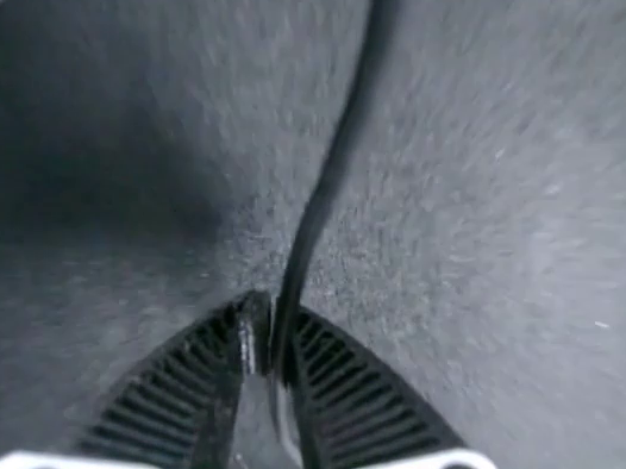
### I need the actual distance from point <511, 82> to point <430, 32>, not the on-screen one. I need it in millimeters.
25 mm

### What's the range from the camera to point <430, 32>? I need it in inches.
5.6 in

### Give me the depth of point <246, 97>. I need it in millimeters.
148 mm

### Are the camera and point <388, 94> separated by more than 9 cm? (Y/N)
Y

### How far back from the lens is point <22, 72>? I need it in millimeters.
149 mm

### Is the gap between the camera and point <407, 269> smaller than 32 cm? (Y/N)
Y

